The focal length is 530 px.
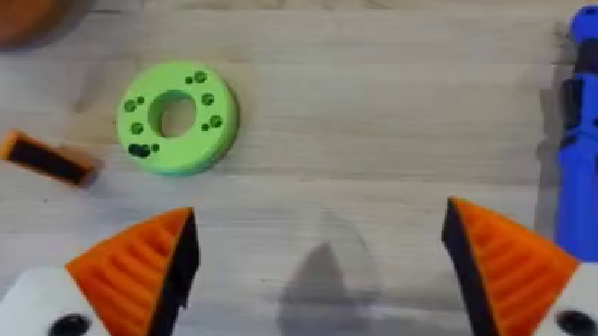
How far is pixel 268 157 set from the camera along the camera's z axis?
40.3 cm

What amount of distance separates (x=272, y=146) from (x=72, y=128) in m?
0.165

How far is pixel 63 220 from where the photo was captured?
416 mm

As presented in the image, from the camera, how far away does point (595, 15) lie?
1.166 ft

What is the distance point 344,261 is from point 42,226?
0.235 metres

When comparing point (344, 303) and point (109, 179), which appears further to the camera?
point (109, 179)

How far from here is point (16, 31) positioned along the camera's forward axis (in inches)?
16.88

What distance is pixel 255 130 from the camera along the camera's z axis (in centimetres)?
40.9

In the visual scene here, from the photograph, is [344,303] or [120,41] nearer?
[344,303]

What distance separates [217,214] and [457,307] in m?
0.184

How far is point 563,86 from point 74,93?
37.3 cm

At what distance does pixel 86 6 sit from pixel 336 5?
0.697 ft

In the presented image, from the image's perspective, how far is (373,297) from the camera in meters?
0.369

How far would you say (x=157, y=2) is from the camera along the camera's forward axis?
0.447m

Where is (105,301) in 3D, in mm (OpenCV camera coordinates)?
(-47, 33, 132)

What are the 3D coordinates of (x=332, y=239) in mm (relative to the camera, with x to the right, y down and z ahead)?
(24, 51, 383)

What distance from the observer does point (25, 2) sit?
1.336ft

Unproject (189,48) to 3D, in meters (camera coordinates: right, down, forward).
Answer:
(-0.088, -0.096, 0.433)

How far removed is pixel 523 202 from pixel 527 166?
27 mm

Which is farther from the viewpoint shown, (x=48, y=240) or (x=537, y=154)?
(x=48, y=240)

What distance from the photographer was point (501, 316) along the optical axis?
0.127 meters
